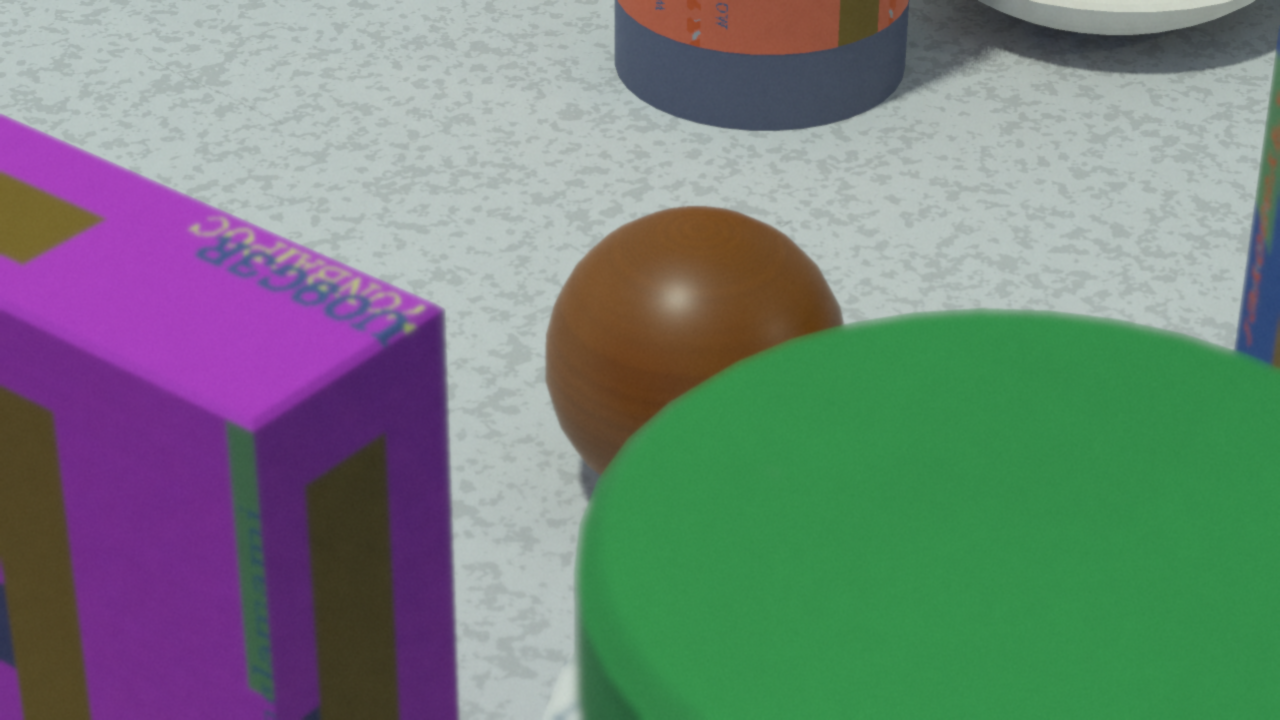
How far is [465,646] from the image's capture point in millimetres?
397

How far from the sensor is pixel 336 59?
53.8cm

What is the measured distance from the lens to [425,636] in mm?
325

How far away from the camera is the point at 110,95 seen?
526 mm

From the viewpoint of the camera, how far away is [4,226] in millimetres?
318

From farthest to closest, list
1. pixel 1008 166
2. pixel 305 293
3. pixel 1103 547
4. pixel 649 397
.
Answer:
1. pixel 1008 166
2. pixel 649 397
3. pixel 305 293
4. pixel 1103 547

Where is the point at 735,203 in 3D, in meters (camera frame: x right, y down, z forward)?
(0.016, -0.026, 0.496)

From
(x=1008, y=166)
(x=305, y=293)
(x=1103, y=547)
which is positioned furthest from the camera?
(x=1008, y=166)

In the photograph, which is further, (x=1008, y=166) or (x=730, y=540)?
(x=1008, y=166)

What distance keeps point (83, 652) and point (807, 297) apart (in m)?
0.122

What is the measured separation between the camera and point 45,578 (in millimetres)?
324

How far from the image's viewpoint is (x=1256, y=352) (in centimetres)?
32.9

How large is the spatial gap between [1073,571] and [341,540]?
0.120 meters

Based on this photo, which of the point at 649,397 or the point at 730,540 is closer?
the point at 730,540

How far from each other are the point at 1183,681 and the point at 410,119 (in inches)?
13.45

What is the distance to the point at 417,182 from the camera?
50.1cm

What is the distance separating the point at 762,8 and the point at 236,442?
0.232 metres

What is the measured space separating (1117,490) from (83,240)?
0.143 m

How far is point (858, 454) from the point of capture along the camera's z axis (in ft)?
0.701

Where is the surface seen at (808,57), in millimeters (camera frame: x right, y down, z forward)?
(29, -52, 510)

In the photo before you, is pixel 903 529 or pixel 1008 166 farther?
pixel 1008 166

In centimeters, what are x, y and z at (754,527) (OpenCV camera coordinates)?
(0.8, 1.2, 20.6)
